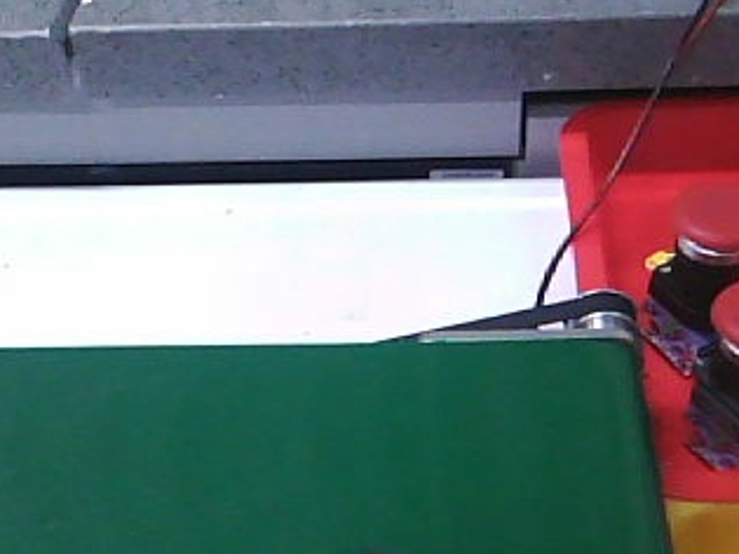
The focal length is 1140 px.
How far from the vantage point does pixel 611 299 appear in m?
0.422

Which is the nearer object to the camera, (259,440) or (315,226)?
(259,440)

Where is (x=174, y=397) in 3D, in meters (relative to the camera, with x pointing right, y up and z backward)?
(-0.069, -0.043, -0.401)

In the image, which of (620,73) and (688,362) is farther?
(620,73)

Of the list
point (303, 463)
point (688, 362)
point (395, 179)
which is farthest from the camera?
point (395, 179)

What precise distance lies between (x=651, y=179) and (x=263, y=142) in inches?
7.89

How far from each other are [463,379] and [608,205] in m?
0.202

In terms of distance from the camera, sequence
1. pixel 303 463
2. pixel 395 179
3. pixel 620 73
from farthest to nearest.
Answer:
pixel 395 179 > pixel 620 73 > pixel 303 463

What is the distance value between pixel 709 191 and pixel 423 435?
0.525ft

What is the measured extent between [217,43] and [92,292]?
0.437 ft

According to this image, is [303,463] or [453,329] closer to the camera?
[303,463]

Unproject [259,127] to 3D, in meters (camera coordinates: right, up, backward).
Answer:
(-0.057, 0.077, -0.601)

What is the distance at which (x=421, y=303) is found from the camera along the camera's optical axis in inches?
20.99

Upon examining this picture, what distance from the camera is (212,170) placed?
0.623 metres

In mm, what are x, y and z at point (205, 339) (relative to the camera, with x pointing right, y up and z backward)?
(-76, -29, -526)

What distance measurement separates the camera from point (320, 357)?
0.411 m

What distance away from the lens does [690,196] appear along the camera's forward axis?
0.453 m

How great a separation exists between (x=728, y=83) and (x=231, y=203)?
0.829ft

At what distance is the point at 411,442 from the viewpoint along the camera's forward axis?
380 millimetres

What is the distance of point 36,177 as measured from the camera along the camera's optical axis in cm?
63.0

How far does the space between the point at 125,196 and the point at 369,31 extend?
0.543 ft

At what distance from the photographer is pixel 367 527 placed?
0.356 meters

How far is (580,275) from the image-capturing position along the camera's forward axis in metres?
0.490
